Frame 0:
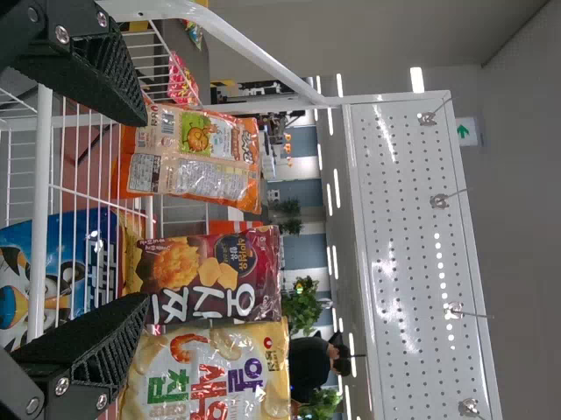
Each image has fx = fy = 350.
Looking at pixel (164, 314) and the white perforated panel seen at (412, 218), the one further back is the white perforated panel seen at (412, 218).
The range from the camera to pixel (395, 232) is 0.555 meters.
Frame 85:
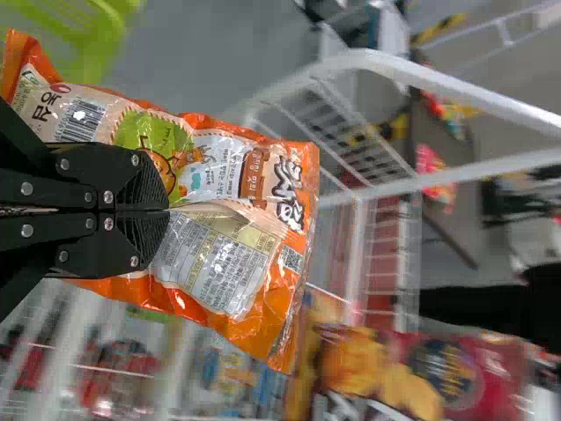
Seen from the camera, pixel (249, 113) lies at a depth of 0.433 meters.
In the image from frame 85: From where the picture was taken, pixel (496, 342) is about 0.356 meters away.
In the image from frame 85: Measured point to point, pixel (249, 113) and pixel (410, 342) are 0.324 meters apart.
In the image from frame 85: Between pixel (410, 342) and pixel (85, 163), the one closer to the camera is pixel (85, 163).
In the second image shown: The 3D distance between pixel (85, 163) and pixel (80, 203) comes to 0.014 meters.
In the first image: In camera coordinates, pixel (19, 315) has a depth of 0.465 meters.
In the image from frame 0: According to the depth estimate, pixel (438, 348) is 0.526 meters from the camera.
